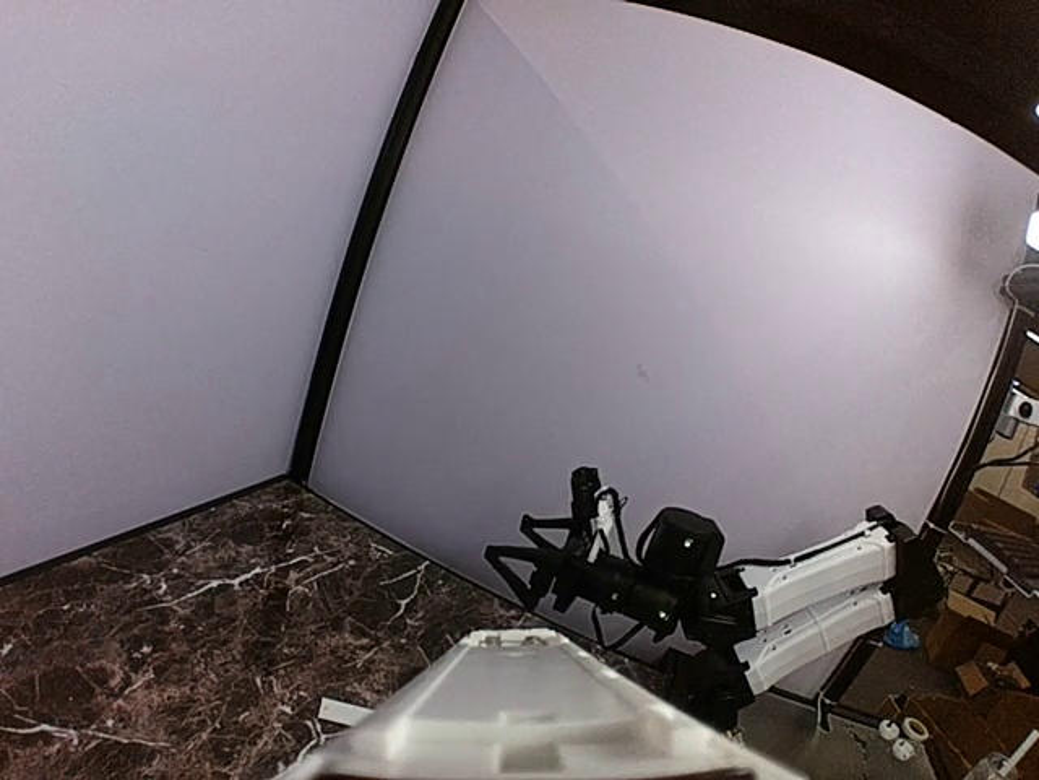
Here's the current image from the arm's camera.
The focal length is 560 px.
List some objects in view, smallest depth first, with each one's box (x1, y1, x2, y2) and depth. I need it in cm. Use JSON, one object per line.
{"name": "white plastic strip", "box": [318, 697, 372, 726], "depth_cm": 50.1}
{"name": "tape roll", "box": [903, 717, 930, 743], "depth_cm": 67.5}

